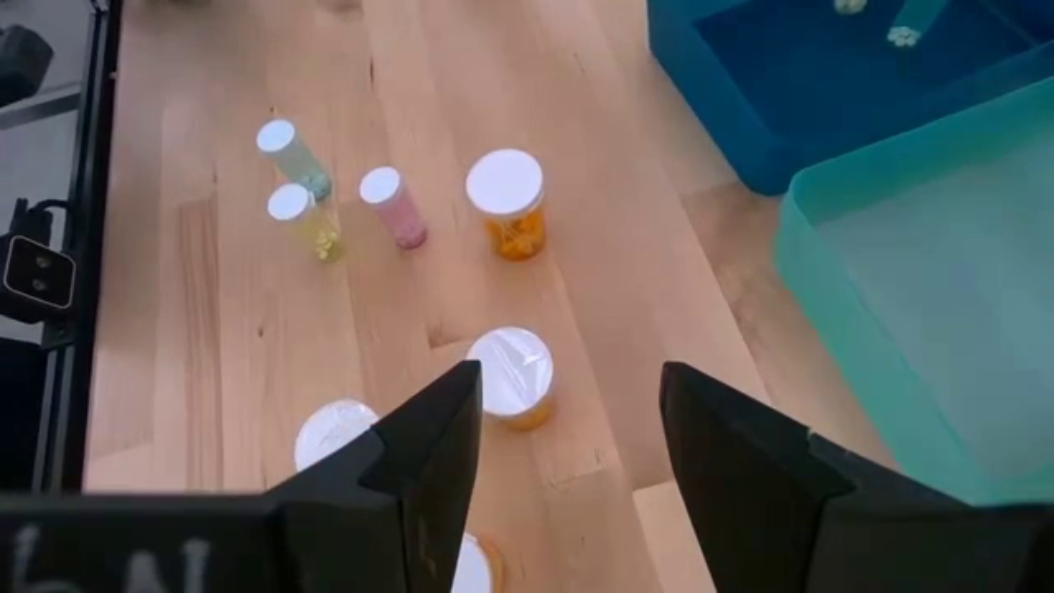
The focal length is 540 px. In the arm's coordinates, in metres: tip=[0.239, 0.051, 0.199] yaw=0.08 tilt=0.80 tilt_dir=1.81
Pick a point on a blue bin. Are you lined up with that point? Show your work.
Blue bin: at (796, 81)
Where the gripper would land, going straight down: (605, 487)
Offset right in the image ≈ 0.156 m
Offset up in the image ≈ 0.282 m
Image right, in the arm's axes = (cos(yaw), sin(yaw)) = (cos(0.08), sin(0.08)) = (0.997, 0.080)
Image up, in the arm's axes = (-sin(yaw), cos(yaw)) = (-0.080, 0.997)
Move = offset right × image right + offset up × image up = 0.156 × (0.997, 0.080) + 0.282 × (-0.080, 0.997) = (0.133, 0.294) m
Target = tip + move = (0.239, 0.051) + (0.133, 0.294) = (0.372, 0.345) m
Distance to move = √(0.133² + 0.294²) = 0.323 m
Lined up (within 0.02 m)? 0.323 ≥ 0.02, so no
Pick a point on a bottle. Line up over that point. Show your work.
Bottle: at (382, 190)
Where the gripper would land, going straight down: (605, 487)
Offset right in the image ≈ -0.121 m
Offset up in the image ≈ 0.162 m
Image right, in the arm's axes = (cos(yaw), sin(yaw)) = (cos(0.08), sin(0.08)) = (0.997, 0.080)
Image up, in the arm's axes = (-sin(yaw), cos(yaw)) = (-0.080, 0.997)
Move = offset right × image right + offset up × image up = -0.121 × (0.997, 0.080) + 0.162 × (-0.080, 0.997) = (-0.134, 0.152) m
Target = tip + move = (0.239, 0.051) + (-0.134, 0.152) = (0.105, 0.203) m
Distance to move = √((-0.134)² + 0.152²) = 0.203 m
Lined up before moving (within 0.02 m)? 0.203 ≥ 0.02, so no
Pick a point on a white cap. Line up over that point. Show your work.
White cap: at (503, 183)
Where the gripper would land, going straight down: (605, 487)
Offset right in the image ≈ -0.048 m
Offset up in the image ≈ 0.160 m
Image right, in the arm's axes = (cos(yaw), sin(yaw)) = (cos(0.08), sin(0.08)) = (0.997, 0.080)
Image up, in the arm's axes = (-sin(yaw), cos(yaw)) = (-0.080, 0.997)
Move = offset right × image right + offset up × image up = -0.048 × (0.997, 0.080) + 0.160 × (-0.080, 0.997) = (-0.061, 0.156) m
Target = tip + move = (0.239, 0.051) + (-0.061, 0.156) = (0.178, 0.207) m
Distance to move = √((-0.061)² + 0.156²) = 0.168 m
Lined up before moving (within 0.02 m)? 0.168 ≥ 0.02, so no
